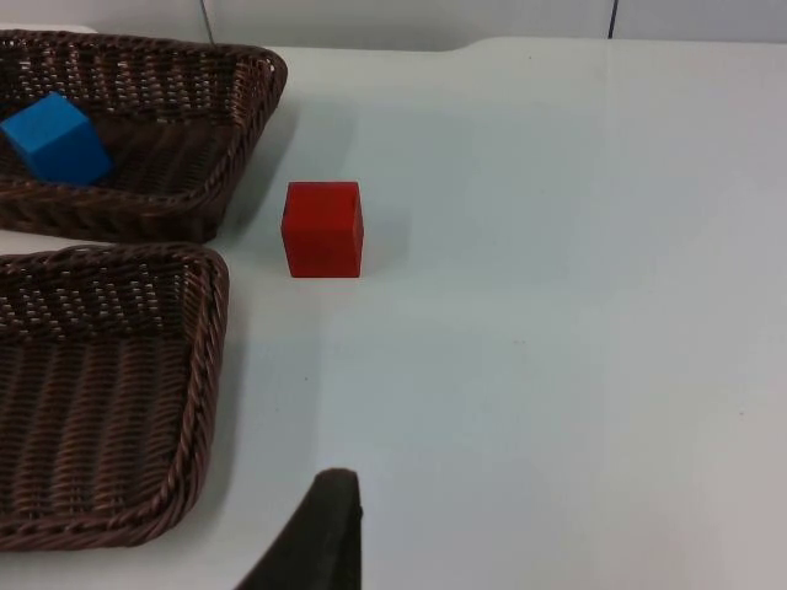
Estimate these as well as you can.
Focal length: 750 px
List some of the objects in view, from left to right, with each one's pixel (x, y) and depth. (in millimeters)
- blue cube: [57, 141]; 544 mm
- brown wicker basket: [111, 357]; 480 mm
- brown wicker basket: [180, 123]; 633 mm
- red cube: [322, 230]; 496 mm

